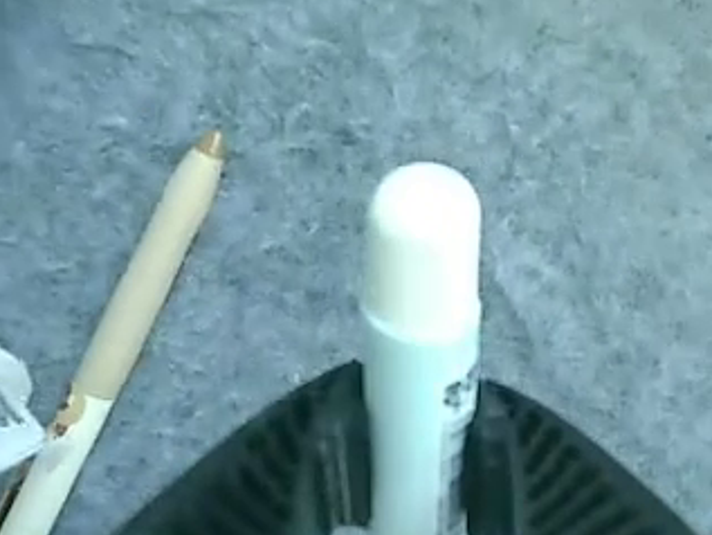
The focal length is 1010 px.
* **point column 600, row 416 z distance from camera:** 0.246 metres
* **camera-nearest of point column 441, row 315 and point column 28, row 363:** point column 441, row 315
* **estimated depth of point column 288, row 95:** 0.234 metres
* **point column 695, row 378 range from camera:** 0.242 metres
